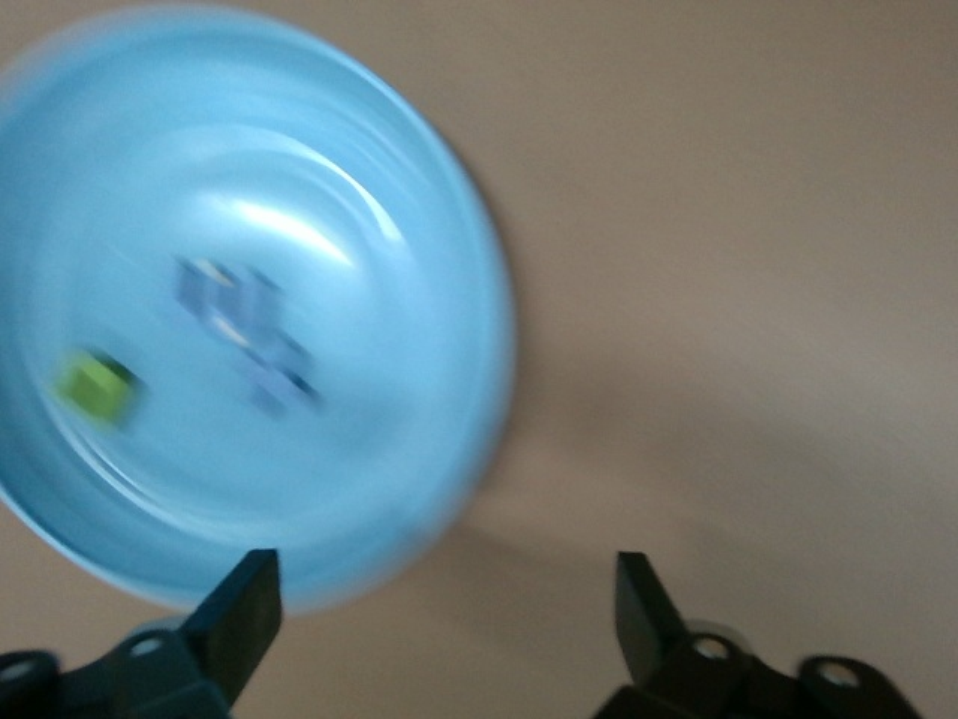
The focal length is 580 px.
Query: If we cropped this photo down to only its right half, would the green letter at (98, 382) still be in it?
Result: no
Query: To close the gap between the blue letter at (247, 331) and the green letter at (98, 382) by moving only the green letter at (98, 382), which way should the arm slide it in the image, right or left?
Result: right
